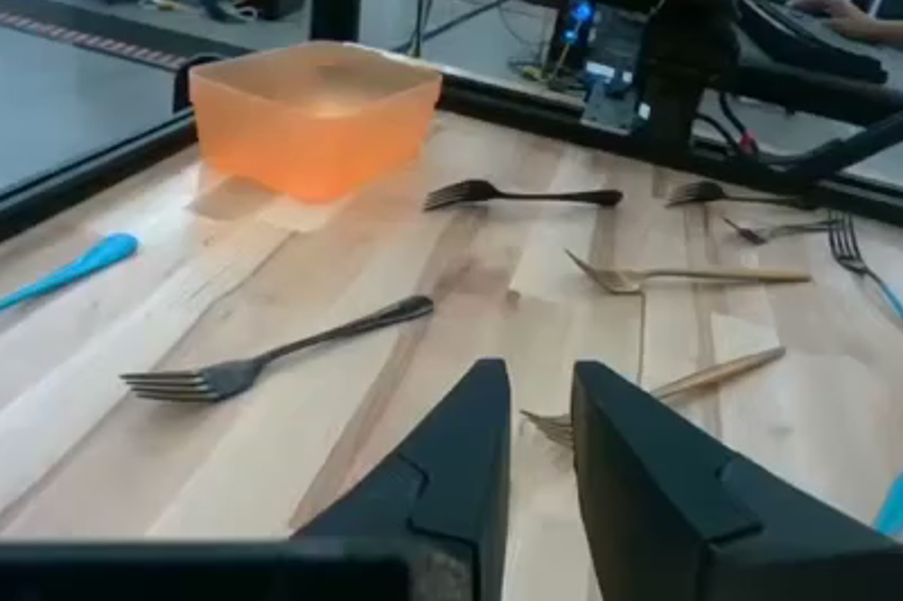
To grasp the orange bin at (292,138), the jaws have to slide left.
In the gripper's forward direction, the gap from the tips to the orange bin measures 41.2 centimeters.
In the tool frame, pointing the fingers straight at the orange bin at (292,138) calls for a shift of 14.0 centimeters left and 3.8 centimeters down.
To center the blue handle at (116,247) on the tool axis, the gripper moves 21.4 centimeters left and 7.7 centimeters down.
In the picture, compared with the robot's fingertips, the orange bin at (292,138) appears higher.
